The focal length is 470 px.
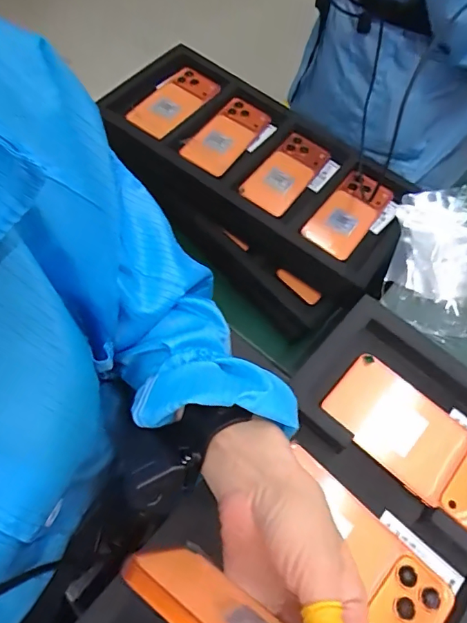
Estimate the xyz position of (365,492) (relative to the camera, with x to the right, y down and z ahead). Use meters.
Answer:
(0.107, 0.146, 0.383)

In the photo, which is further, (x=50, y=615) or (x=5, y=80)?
(x=50, y=615)

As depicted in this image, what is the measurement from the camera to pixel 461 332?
0.470m

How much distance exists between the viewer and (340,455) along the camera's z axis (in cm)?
39.0

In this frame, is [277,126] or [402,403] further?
[277,126]

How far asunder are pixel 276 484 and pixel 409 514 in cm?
18.1

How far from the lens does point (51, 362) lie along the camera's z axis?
0.830ft

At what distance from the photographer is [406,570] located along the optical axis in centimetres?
35.0

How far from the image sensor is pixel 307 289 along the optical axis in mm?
687

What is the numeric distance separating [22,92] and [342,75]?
0.720 meters

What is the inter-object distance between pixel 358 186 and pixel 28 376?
58.5 cm

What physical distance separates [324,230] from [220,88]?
29.0cm

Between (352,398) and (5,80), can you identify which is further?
(352,398)

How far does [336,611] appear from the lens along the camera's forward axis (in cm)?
22.0

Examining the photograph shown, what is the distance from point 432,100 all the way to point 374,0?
0.180m

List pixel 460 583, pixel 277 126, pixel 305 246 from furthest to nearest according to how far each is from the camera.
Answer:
pixel 277 126 → pixel 305 246 → pixel 460 583

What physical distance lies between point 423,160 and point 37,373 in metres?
0.796

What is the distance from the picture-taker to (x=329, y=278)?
640mm

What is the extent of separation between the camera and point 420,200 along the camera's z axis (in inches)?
20.62

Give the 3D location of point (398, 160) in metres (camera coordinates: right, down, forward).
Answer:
(0.288, -0.264, 0.825)

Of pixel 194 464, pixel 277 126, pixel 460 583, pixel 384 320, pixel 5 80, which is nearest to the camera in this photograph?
pixel 5 80

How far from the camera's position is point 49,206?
0.238 metres

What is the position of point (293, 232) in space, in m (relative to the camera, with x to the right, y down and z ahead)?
(0.083, -0.109, 0.648)
